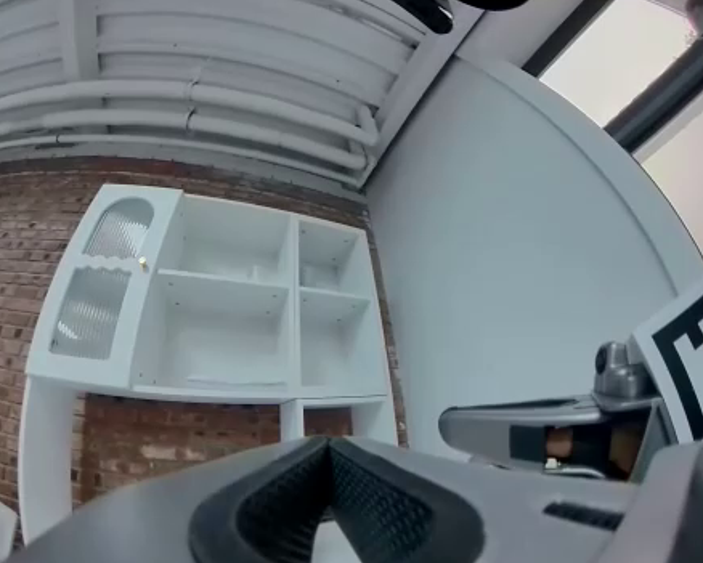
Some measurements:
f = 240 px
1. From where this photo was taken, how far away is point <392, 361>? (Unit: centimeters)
115.4
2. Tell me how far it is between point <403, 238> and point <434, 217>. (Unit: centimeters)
21.8
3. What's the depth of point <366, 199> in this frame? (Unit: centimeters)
176.0
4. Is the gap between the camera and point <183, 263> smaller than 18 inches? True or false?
false
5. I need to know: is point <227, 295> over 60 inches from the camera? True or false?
false
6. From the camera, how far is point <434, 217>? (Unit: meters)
1.160
